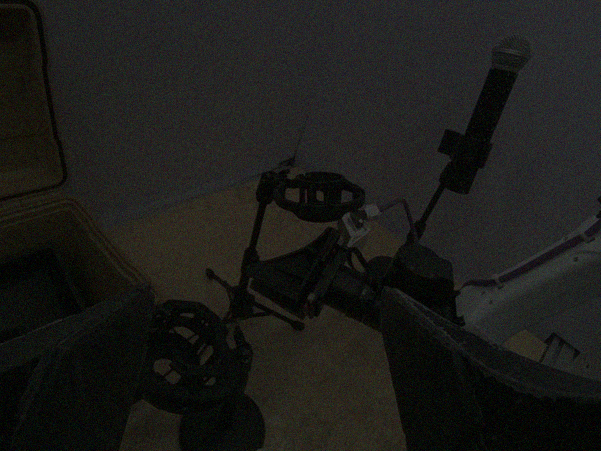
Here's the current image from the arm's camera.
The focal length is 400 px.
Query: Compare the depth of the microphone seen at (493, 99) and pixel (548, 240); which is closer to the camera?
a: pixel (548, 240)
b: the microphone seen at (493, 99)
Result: b
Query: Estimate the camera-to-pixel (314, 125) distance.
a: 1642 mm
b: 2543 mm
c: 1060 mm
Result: c
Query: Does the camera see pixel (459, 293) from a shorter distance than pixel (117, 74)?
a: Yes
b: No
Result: a
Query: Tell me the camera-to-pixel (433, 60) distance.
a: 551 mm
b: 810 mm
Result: b
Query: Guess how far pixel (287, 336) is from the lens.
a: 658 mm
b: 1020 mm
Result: a
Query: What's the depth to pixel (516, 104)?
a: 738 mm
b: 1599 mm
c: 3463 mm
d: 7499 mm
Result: a
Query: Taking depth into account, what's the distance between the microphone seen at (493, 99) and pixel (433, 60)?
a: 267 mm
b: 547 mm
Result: a
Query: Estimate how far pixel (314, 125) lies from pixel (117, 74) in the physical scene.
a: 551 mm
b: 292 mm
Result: a
